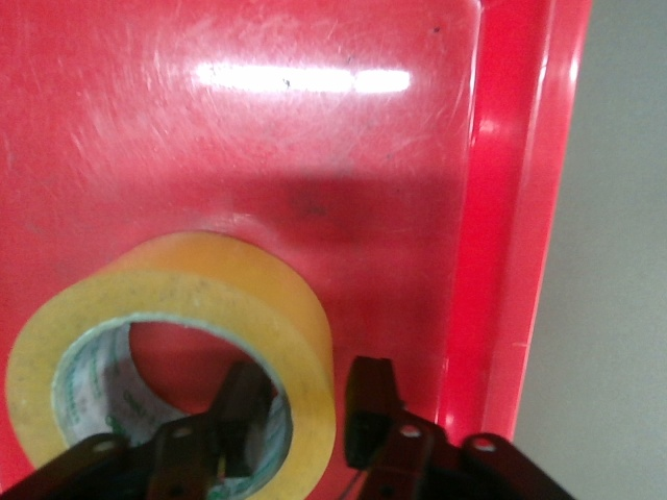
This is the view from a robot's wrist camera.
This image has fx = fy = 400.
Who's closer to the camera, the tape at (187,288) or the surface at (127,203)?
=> The tape at (187,288)
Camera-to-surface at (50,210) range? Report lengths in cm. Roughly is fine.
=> 16 centimetres
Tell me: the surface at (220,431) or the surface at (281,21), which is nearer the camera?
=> The surface at (220,431)
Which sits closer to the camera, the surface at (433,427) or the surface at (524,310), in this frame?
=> The surface at (433,427)
